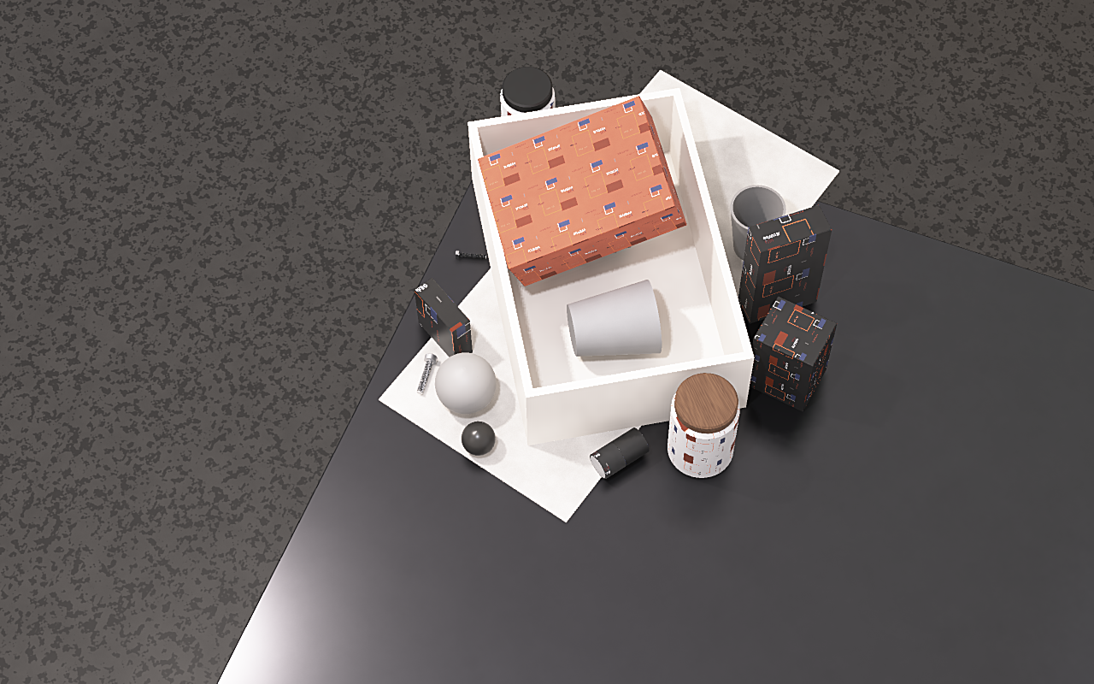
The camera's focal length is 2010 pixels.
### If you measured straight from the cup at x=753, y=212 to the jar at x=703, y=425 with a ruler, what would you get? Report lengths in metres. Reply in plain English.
A straight line from the cup at x=753, y=212 to the jar at x=703, y=425 would be 0.35 m long.

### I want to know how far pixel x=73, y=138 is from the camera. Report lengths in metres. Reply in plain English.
Pixel x=73, y=138 appears at a camera distance of 3.46 m.

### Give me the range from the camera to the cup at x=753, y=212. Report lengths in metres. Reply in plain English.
Looking through the camera, the cup at x=753, y=212 is about 2.44 m away.

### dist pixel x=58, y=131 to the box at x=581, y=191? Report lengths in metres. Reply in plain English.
The box at x=581, y=191 lies at a distance from pixel x=58, y=131 of about 1.46 m.

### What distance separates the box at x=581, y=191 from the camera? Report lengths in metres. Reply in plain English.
The camera's distance to the box at x=581, y=191 comes out to 2.32 m.

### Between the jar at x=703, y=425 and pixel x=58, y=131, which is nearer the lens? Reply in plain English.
In the depth comparison of pixel x=58, y=131 and the jar at x=703, y=425, the closer one is the jar at x=703, y=425.

